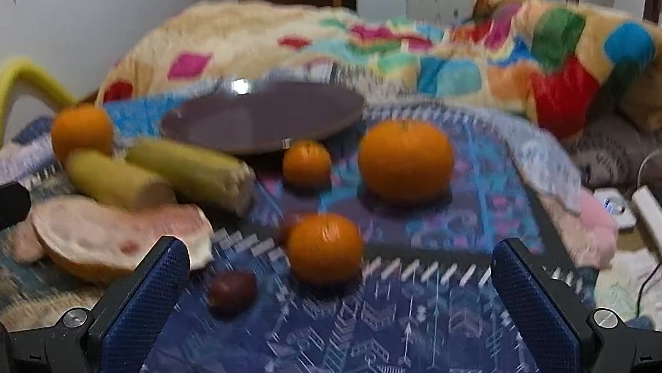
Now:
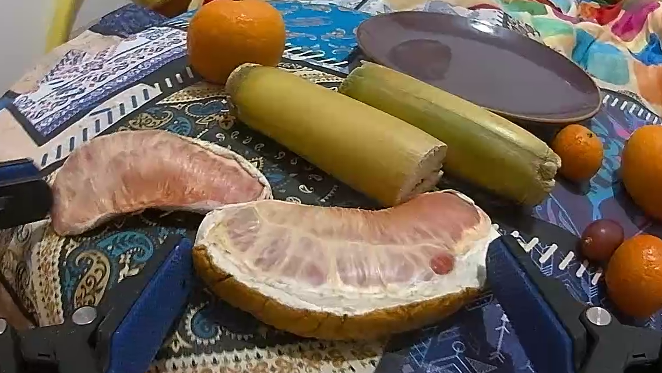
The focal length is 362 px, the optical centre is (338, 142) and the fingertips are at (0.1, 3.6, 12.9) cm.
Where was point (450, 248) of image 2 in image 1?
[144, 238]
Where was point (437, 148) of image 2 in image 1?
[153, 181]
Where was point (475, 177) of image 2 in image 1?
[193, 197]
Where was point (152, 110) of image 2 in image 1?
[32, 191]
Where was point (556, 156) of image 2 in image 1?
[241, 170]
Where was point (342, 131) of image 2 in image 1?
[110, 181]
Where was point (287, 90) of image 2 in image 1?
[90, 164]
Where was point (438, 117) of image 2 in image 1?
[169, 161]
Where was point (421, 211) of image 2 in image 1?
[148, 217]
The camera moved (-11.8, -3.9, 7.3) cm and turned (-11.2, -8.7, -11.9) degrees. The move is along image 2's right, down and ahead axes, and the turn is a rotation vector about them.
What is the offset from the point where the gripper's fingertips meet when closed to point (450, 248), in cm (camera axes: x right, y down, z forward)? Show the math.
Same point in image 1: (144, 238)
Lens distortion: too large to triangulate
Depth by eye ≈ 11.1 cm
Right of the camera ≈ 3.7 cm
Down from the camera ≈ 3.5 cm
Offset = (right, down, depth) - fingertips = (3.7, 3.5, 11.1) - (0.1, 3.6, 12.9) = (3.6, -0.1, -1.8) cm
If I closed now, would that point be between the fingertips? maybe
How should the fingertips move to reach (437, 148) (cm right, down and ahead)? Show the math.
Same point in image 1: (153, 181)
Lens distortion: too large to triangulate
Depth by eye ≈ 13.8 cm
Right of the camera = (x - centre x) * depth / focal length = (437 - 338) * 13.8 / 362 = 3.8 cm
Down from the camera = (y - centre y) * depth / focal length = (148 - 142) * 13.8 / 362 = 0.2 cm
Offset = (right, down, depth) - fingertips = (3.8, 0.2, 13.8) - (0.1, 3.6, 12.9) = (3.7, -3.4, 0.9) cm
If I closed now, would that point be between the fingertips? no
